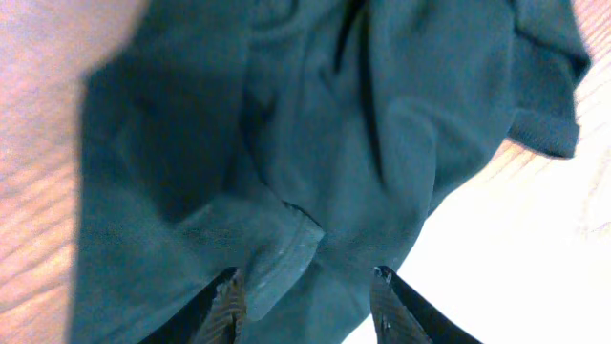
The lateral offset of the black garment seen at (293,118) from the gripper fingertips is 0.4 in left.
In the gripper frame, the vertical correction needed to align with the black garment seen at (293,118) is 0.3 in up.
